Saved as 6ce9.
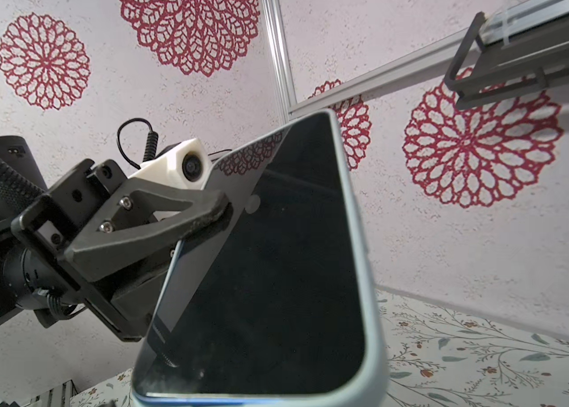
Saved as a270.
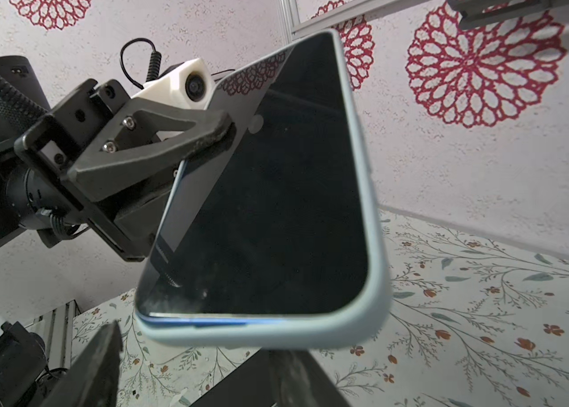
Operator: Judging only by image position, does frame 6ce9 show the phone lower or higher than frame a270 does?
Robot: Lower.
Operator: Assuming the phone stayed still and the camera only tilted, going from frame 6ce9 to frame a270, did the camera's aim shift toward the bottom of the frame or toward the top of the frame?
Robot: Toward the bottom of the frame.
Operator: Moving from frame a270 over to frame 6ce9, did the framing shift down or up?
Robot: Up.
